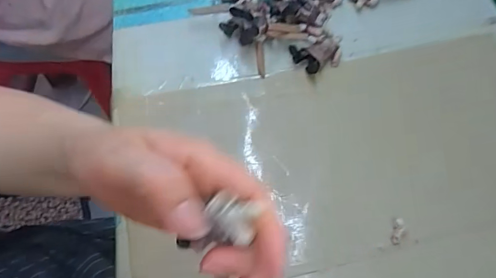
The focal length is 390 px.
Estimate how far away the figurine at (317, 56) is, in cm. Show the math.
Edges: (293, 62), (340, 51)
Real size ≈ 5.0 cm
Apparent size = √((340 − 293)² + (62 − 51)²) = 48 px
Distance = focal length × real size / apparent size = 390 × 5.0 / 48 = 40.6 cm
